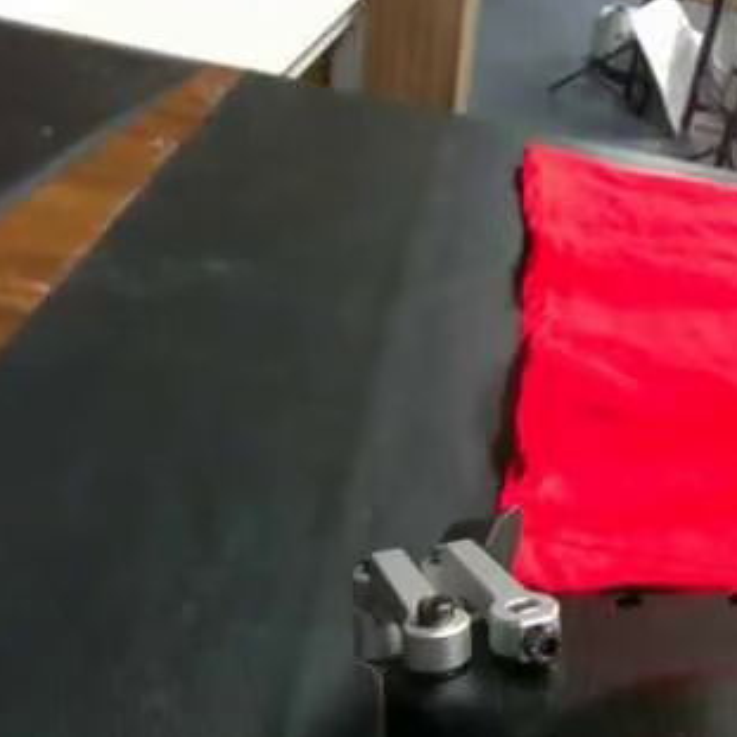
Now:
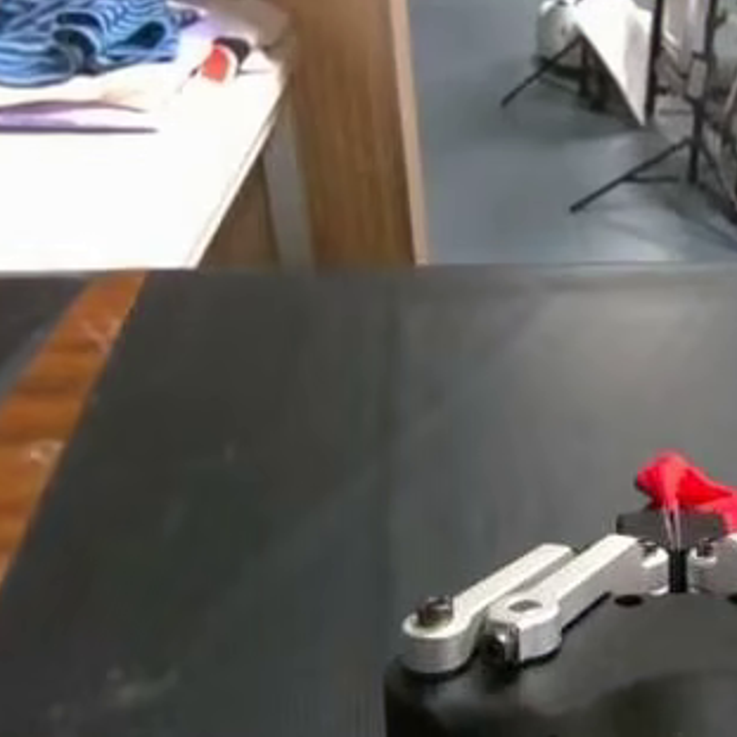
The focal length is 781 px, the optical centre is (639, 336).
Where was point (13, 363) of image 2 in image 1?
[145, 99]
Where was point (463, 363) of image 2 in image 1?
[484, 174]
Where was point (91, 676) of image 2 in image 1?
[195, 263]
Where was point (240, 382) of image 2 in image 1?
[313, 147]
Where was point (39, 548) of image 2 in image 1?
[162, 196]
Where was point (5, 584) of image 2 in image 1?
[139, 208]
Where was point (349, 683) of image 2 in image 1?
[370, 308]
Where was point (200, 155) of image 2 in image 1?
[293, 15]
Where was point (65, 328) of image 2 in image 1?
[184, 88]
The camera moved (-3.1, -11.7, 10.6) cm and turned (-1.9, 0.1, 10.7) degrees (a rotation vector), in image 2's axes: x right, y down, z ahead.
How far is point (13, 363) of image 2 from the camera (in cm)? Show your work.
Same point in image 1: (145, 99)
Lens distortion: too large to triangulate
Estimated depth ~ 37.1 cm
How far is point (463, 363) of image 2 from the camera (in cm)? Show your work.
Same point in image 1: (484, 174)
Lens distortion: small
With the camera's turn undone = (484, 174) rotated by (1.9, -0.1, -10.7) degrees = (452, 179)
Parallax in y = 179 - 363 = -184 px
Pixels from centre = 179 - 336 = -157 px
Depth = (focal length * move down - pixels from centre * move ahead) / parallax = (781 * (-11.7) - (-157) * 10.6) / (-184) = (-9137.7 - (-1664.2)) / (-184) = -7473.5 / (-184) = 40.6 cm
